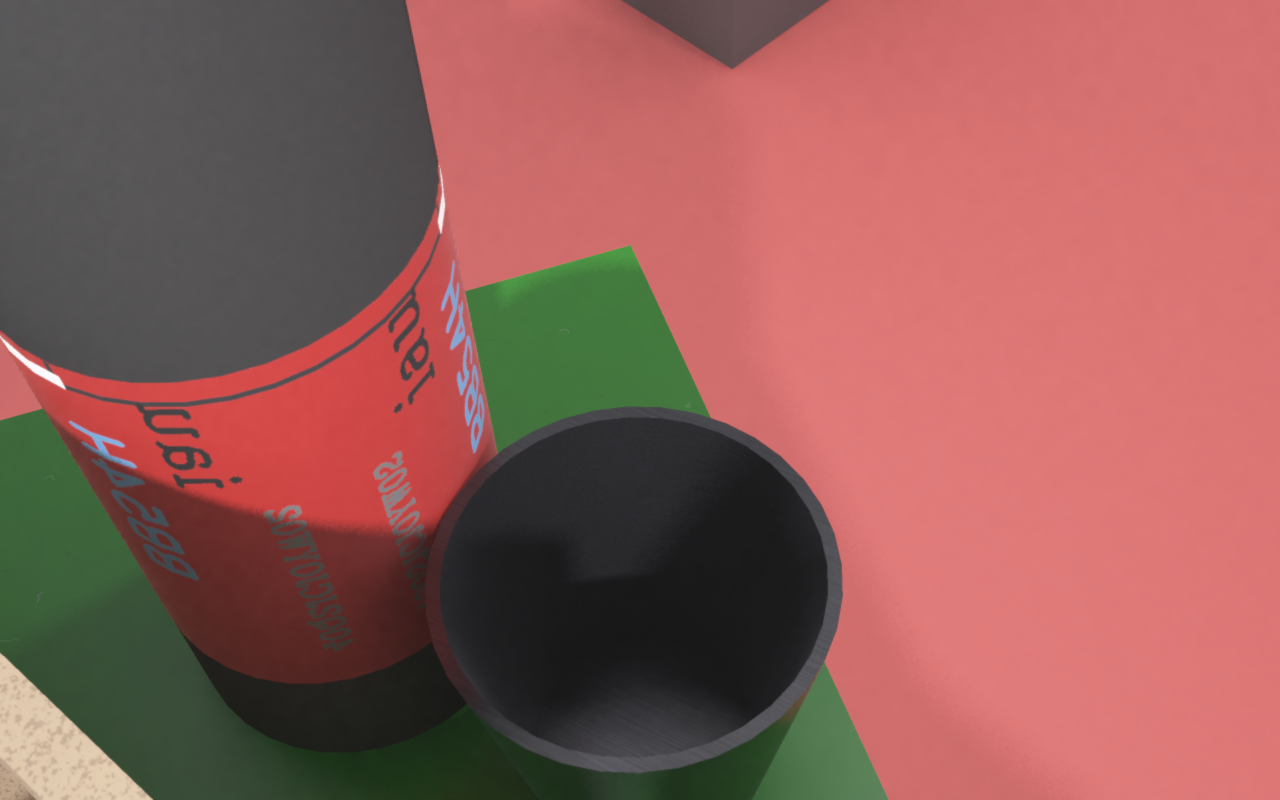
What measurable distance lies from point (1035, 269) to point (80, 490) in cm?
128.3

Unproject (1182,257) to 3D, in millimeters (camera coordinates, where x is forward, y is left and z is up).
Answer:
(1556, -579, 152)

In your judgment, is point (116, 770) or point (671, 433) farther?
point (671, 433)

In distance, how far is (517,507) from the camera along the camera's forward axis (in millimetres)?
331

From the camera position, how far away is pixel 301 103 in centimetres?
21.7

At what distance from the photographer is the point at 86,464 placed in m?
0.28

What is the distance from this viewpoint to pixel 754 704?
36.6cm

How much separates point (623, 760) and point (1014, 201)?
1.43 meters

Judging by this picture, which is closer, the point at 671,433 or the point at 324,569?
the point at 324,569

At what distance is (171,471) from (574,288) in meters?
0.21

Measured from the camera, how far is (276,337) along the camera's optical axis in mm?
246

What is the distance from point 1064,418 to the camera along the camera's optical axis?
1436mm

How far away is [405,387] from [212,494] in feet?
0.14

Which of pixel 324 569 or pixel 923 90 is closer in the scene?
pixel 324 569

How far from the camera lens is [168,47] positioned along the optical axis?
0.20m

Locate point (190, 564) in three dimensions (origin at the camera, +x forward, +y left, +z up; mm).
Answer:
(300, 92, -34)

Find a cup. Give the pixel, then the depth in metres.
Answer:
(635, 604), 0.373 metres

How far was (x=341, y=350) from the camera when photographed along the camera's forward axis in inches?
10.14
